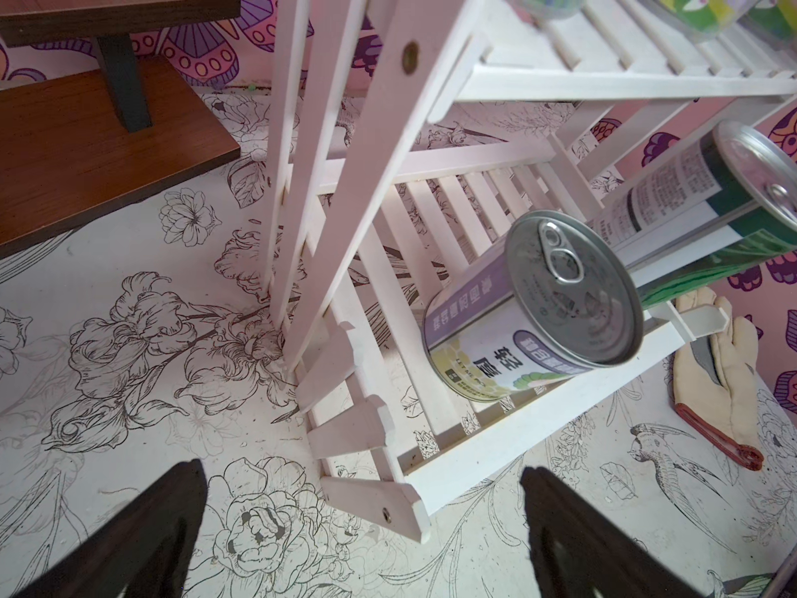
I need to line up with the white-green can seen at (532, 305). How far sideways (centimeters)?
Right: 7.1 centimeters.
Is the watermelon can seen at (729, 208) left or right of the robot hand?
Right.
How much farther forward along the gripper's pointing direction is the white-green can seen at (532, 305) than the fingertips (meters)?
~0.062 meters.
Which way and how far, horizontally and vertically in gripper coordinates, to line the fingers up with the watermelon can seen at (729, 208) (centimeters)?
Right: 18.5 centimeters, up: 4.7 centimeters.
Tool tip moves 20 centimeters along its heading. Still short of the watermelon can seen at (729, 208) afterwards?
No.
